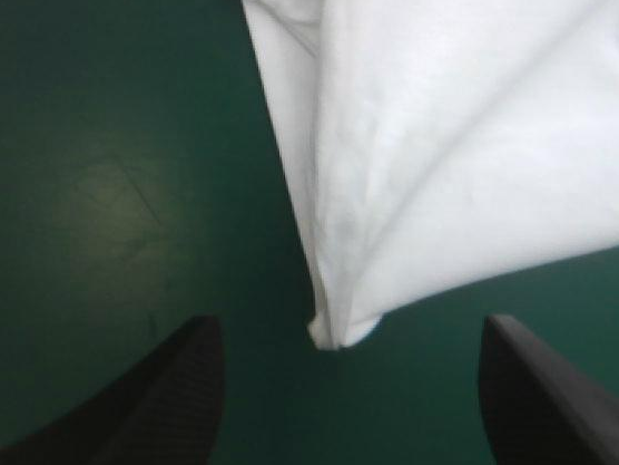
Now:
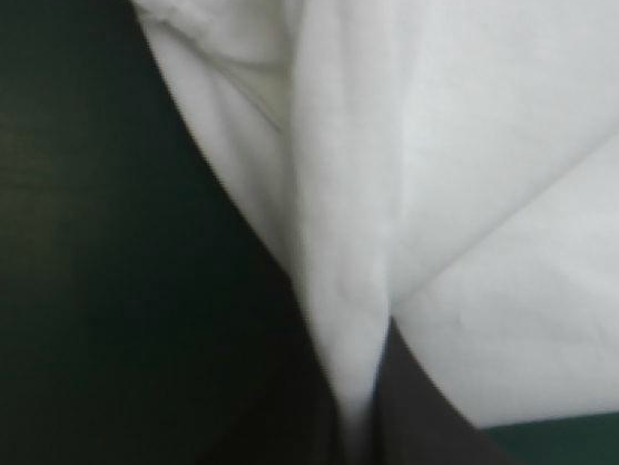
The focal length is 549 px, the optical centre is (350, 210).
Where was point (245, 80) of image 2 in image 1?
[310, 41]
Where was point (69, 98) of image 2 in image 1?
[220, 59]
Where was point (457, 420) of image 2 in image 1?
on the gripper
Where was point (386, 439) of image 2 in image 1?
on the gripper
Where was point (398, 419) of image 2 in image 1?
on the gripper
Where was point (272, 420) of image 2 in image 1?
on the gripper
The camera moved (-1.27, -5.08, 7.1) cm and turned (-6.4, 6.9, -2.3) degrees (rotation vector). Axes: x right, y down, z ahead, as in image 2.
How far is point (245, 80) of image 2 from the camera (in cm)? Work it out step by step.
In image 1: (310, 41)
Lens distortion: small
Corrected for the turn = (310, 41) rotated by (6.4, -6.9, 2.3) degrees = (248, -35)
Disparity in y = -35 - 80 = -115 px
Pixels from centre = -35 - 210 = -245 px
Depth = (focal length * move down - pixels from centre * move ahead) / disparity = (549 * (-5.08) - (-245) * 7.1) / (-115) = (-2788.92 - (-1739.5)) / (-115) = -1049.42 / (-115) = 9.1 cm
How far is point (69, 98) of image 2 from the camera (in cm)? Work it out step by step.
In image 1: (220, 59)
Lens distortion: small
Corrected for the turn = (220, 59) rotated by (6.4, -6.9, 2.3) degrees = (149, -23)
Disparity in y = -23 - 98 = -121 px
Pixels from centre = -23 - 210 = -233 px
Depth = (focal length * move down - pixels from centre * move ahead) / disparity = (549 * (-5.08) - (-233) * 7.1) / (-121) = (-2788.92 - (-1654.3)) / (-121) = -1134.62 / (-121) = 9.4 cm
